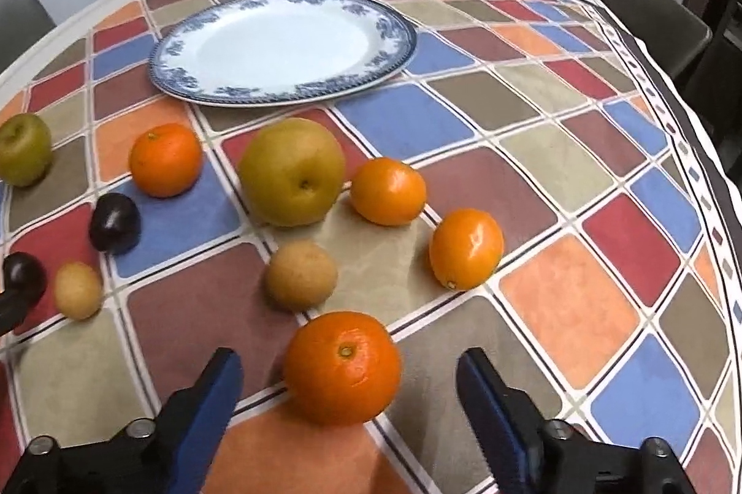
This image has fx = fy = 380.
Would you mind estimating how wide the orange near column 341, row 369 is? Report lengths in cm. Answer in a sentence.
In reality, the orange near column 341, row 369 is 3.7 cm wide.
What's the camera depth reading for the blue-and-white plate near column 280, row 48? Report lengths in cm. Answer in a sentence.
The distance from the camera to the blue-and-white plate near column 280, row 48 comes out to 26.7 cm.
